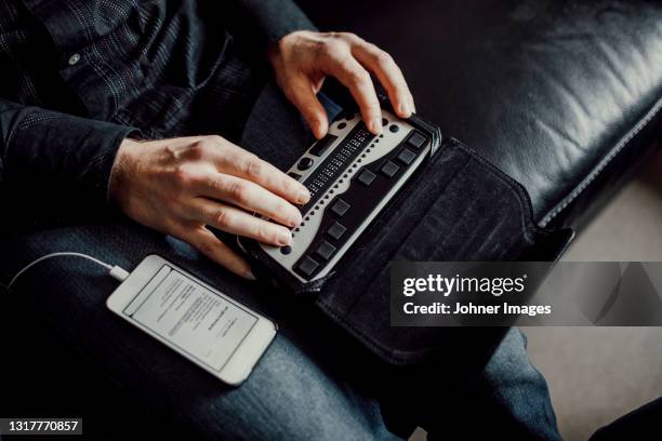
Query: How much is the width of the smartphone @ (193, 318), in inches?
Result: 2
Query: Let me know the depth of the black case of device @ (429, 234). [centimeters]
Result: 60
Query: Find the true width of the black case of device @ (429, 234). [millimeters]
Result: 182
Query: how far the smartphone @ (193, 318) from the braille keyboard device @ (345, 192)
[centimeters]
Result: 15
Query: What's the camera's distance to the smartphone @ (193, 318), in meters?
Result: 0.59
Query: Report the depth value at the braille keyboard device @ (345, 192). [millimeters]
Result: 608
